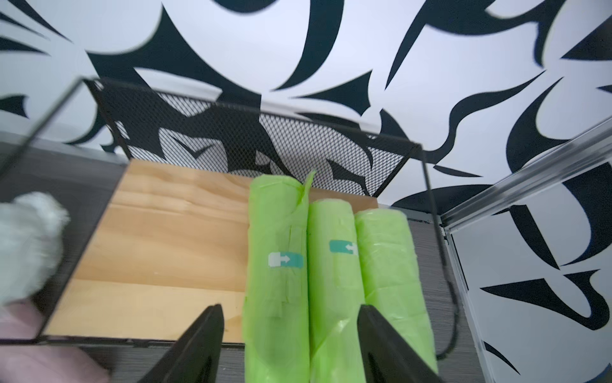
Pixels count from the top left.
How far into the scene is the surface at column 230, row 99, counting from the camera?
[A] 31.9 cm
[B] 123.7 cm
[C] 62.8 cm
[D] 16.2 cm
A
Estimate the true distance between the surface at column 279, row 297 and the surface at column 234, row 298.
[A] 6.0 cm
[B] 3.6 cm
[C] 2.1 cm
A
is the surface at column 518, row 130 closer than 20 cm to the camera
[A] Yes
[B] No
B
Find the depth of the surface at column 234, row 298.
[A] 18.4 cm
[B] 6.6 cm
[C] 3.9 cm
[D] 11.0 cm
A
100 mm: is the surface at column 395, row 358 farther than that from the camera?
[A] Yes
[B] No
B
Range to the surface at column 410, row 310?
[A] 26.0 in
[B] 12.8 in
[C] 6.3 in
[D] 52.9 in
C
